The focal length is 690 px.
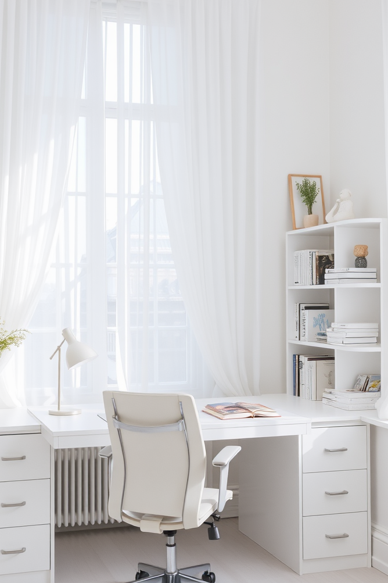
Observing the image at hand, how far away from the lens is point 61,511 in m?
3.63

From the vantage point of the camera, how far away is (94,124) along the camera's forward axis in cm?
371

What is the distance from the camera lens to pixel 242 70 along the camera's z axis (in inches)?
154

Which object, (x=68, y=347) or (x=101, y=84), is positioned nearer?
(x=68, y=347)

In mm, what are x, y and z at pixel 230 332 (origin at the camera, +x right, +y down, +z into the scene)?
(202, 227, 3824)

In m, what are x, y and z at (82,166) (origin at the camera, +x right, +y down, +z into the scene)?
(-0.60, -0.67, 3.71)

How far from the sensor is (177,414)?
2.51m

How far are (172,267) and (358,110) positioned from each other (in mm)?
1334

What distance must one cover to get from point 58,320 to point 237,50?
1.81m

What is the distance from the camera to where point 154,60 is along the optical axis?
375 centimetres

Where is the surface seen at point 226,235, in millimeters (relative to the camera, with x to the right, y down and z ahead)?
(180, -307, 3834)

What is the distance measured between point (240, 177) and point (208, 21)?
0.88m

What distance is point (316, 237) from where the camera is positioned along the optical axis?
406 centimetres

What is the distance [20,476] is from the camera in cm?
298

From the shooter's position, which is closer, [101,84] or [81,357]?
[81,357]

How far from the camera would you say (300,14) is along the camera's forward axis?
13.6 feet

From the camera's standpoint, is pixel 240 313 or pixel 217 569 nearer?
pixel 217 569

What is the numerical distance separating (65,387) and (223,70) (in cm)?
194

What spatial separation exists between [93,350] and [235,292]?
35.4 inches

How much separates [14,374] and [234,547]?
1424 millimetres

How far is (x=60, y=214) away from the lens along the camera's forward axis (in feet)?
11.9
